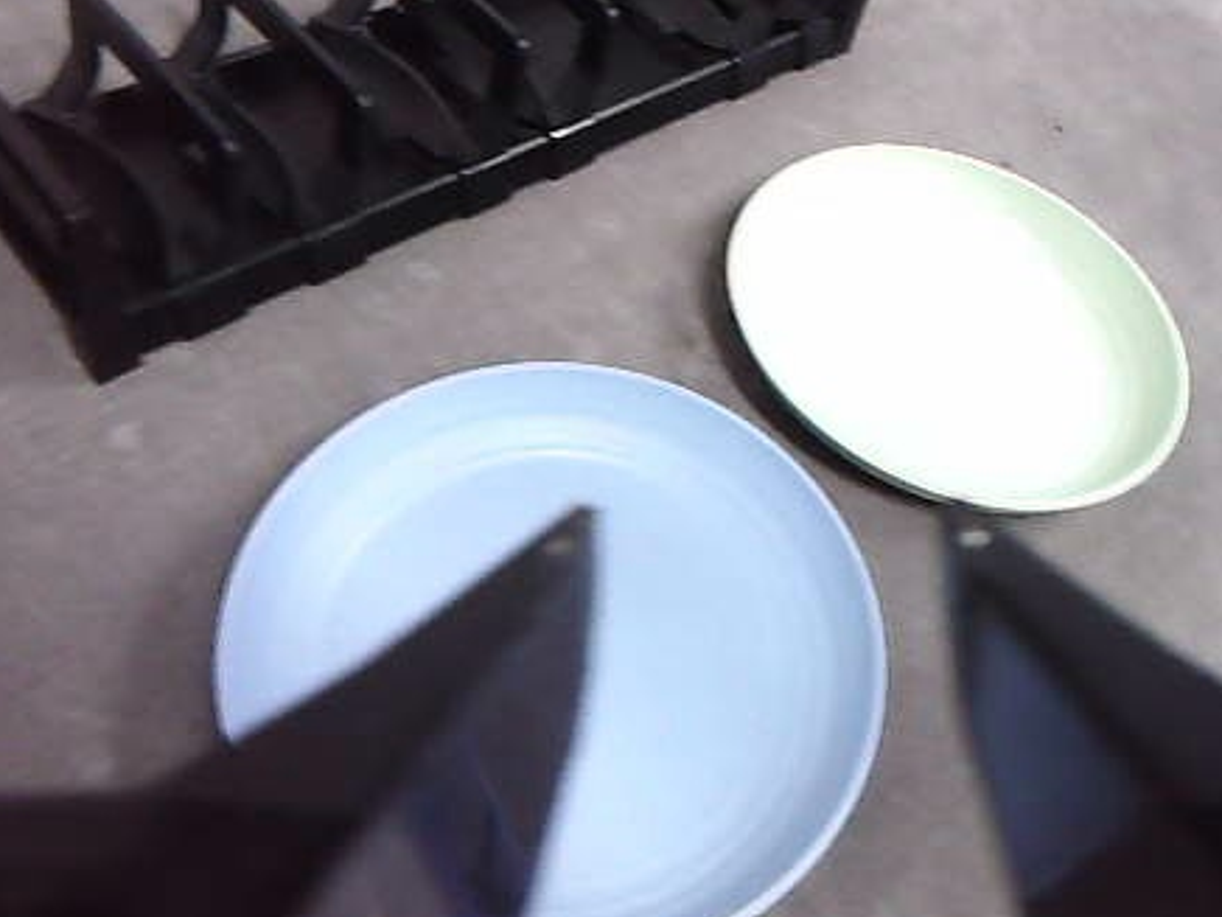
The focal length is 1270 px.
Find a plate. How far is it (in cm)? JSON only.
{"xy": [945, 315], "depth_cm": 55.8}
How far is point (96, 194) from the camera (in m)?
0.45
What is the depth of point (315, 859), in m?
0.07
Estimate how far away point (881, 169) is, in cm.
60.1
